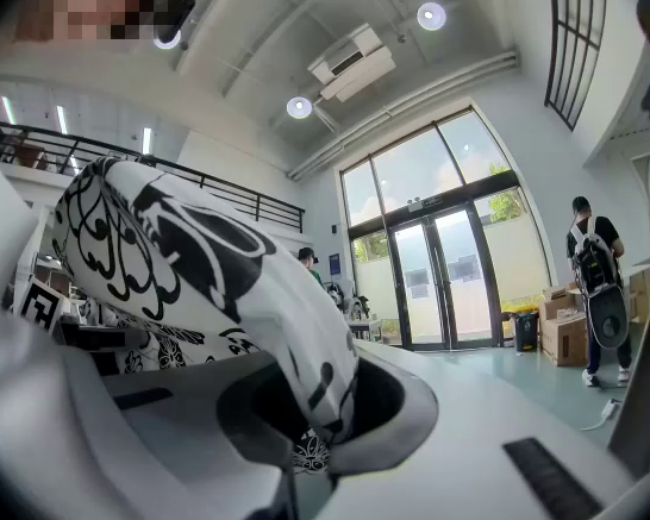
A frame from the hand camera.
Query: The spot at pixel <373, 165> or the spot at pixel <475, 245>: which one is nearer the camera?
A) the spot at pixel <475, 245>
B) the spot at pixel <373, 165>
Result: A
Query: Let me check the distance from the spot at pixel <354, 282> to the spot at pixel <289, 183>.
A) 3.31 m
B) 1.70 m
C) 0.45 m
D) 0.88 m
Result: A
Query: What's the straight distance from the spot at pixel <247, 145> over to the spot at pixel <373, 165>?
A) 2.01 m
B) 3.18 m
C) 1.27 m
Result: B
